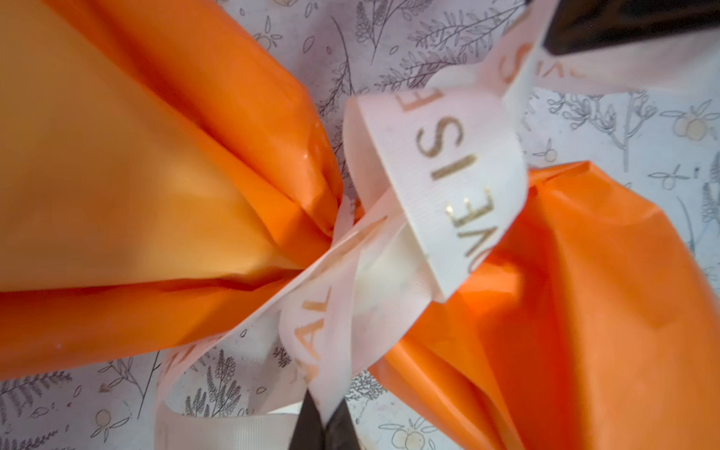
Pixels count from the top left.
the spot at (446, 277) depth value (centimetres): 8.0
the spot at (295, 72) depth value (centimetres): 16.1
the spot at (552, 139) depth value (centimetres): 17.8
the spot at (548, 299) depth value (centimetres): 12.6
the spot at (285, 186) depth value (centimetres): 9.8
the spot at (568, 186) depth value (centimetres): 12.6
